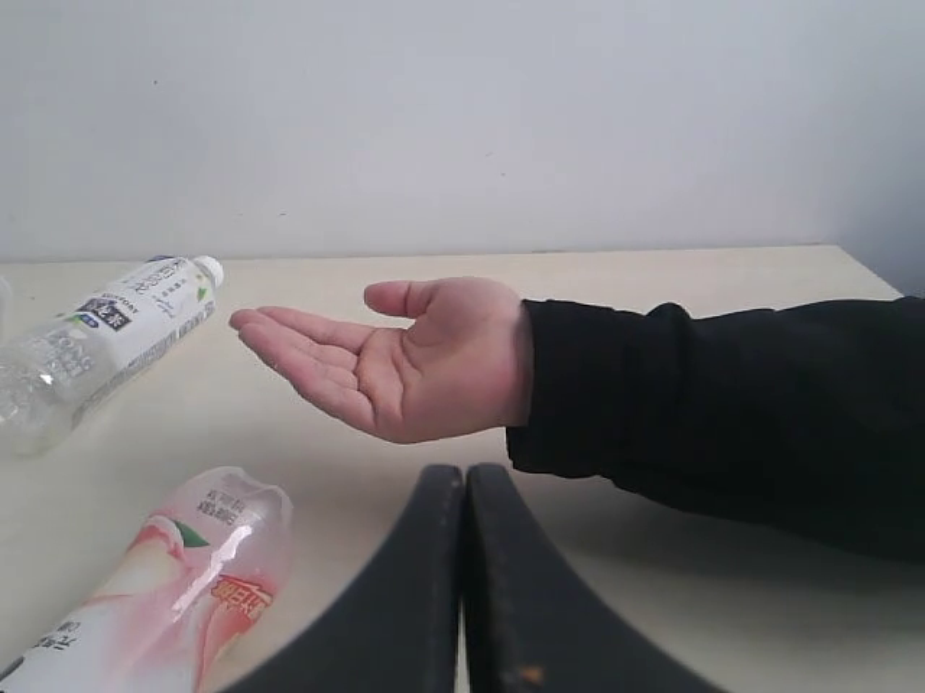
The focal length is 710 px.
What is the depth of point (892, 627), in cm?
33.2
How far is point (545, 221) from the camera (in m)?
0.669
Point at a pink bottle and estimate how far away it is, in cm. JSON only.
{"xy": [166, 585], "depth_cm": 26.4}
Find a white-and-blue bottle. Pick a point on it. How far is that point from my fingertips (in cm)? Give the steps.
Where the fingertips would meet: at (457, 509), depth ≈ 12.0 cm
White-and-blue bottle: at (109, 340), depth ≈ 45.5 cm
Ahead = object depth - fingertip depth = 45.5 - 12.0 = 33.5 cm
Right of the fingertips ≈ -22.2 cm
Down from the fingertips ≈ -2.0 cm
Straight-line distance = √(ahead² + right² + down²) = √(33.5² + (-22.2)² + (-2.0)²) = 40.2 cm
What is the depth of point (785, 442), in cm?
27.0
